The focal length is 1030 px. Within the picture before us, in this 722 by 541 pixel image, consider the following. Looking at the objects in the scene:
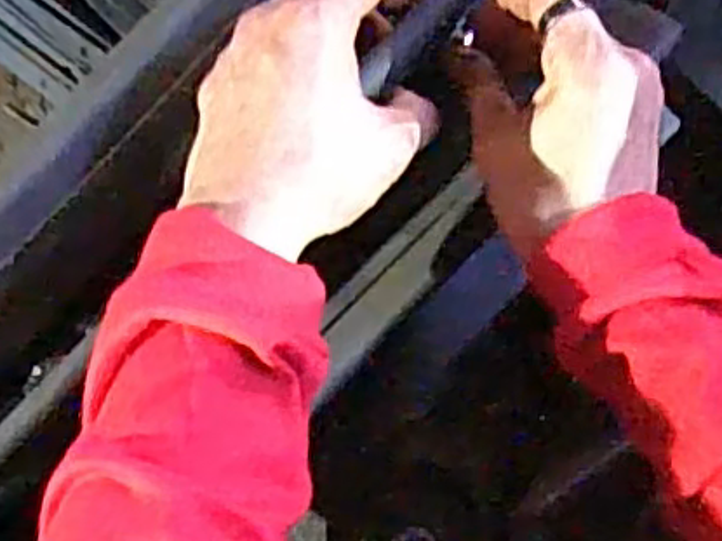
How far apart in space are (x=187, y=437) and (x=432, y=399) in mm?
397

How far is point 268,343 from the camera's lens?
1.121 ft

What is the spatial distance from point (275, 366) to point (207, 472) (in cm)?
4.0

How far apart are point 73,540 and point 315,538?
41.2 centimetres

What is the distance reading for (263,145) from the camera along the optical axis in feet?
1.204

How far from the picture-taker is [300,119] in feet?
1.213

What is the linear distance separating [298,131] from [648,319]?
14.0 cm

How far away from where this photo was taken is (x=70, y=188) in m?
0.460

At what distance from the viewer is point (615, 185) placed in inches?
14.78

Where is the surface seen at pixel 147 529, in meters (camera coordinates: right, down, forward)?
(-0.064, 0.079, 0.313)

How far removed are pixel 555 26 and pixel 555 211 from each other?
0.219 ft

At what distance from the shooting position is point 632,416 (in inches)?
14.13

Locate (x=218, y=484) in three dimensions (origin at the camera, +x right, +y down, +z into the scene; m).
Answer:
(-0.045, 0.069, 0.332)

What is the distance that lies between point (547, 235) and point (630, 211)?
3.2 centimetres

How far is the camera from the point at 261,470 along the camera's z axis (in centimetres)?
34.5

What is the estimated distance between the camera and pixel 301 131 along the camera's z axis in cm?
37.0

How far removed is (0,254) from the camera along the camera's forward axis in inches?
18.07

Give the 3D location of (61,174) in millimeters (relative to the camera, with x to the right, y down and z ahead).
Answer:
(-128, -41, 456)
